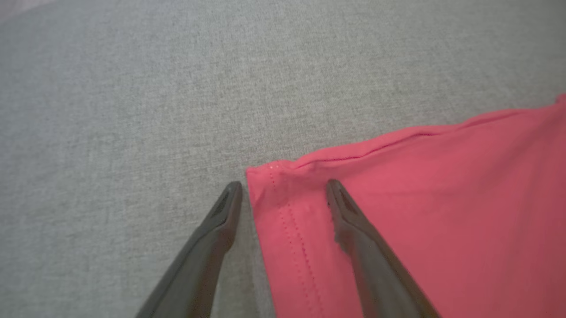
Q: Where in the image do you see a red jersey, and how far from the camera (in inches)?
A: <442, 199>, 4 in
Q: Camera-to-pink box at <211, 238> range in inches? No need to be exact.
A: Not found
